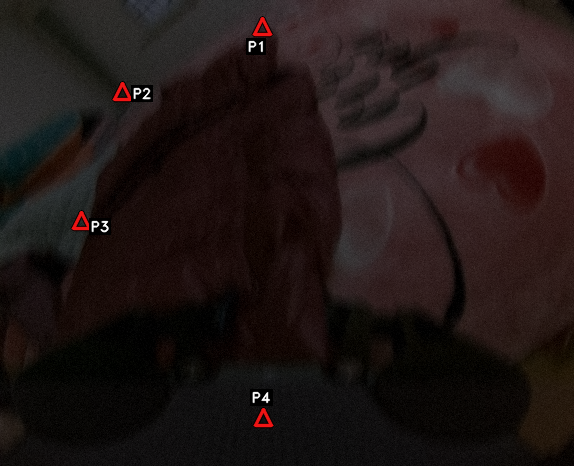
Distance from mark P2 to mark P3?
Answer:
They're about 226.3 cm apart.
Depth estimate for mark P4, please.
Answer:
About 4.5 cm.
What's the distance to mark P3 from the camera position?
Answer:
Roughly 50.2 cm from the viewpoint.
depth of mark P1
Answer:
Approximately 56.7 cm.
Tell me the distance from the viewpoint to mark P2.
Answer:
Somewhere near 196.8 cm.
